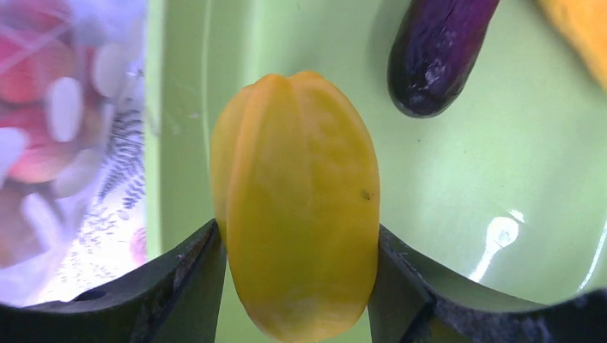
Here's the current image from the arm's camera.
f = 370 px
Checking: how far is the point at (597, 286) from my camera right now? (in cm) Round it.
22
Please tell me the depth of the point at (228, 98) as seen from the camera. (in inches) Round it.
9
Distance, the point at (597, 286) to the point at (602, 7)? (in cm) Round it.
16
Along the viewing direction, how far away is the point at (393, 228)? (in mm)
239
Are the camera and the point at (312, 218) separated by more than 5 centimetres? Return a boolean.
true
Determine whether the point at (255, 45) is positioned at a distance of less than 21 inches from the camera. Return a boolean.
true
